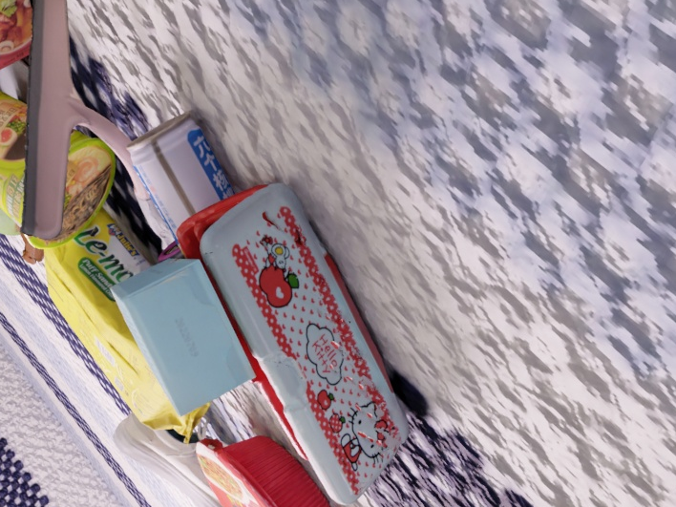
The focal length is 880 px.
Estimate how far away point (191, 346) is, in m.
0.532
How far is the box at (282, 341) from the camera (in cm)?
55.2
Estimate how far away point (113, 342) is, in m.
0.833
